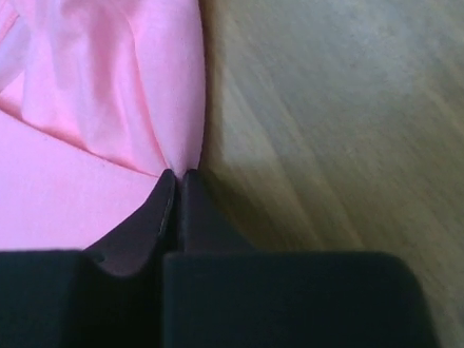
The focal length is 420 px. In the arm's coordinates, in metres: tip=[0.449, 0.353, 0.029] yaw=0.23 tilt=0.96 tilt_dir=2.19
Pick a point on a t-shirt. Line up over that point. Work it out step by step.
T-shirt: pixel (24, 135)
Spot straight below the gripper: (192, 176)
Offset right in the image ≈ -0.083 m
Offset up in the image ≈ 0.015 m
Image right, in the arm's axes = (cos(yaw), sin(yaw)) = (cos(0.23), sin(0.23)) = (0.974, 0.228)
Image up, in the arm's axes = (-sin(yaw), cos(yaw)) = (-0.228, 0.974)
Move = offset right · image right + offset up · image up = -0.083 · (0.974, 0.228) + 0.015 · (-0.228, 0.974) = (-0.084, -0.004) m
Goal = tip + move = (0.449, 0.353) + (-0.084, -0.004) = (0.365, 0.349) m
Length of the move = √((-0.084)² + (-0.004)²) = 0.084 m
Lined up before the move (within 0.02 m)? 0.084 ≥ 0.02, so no
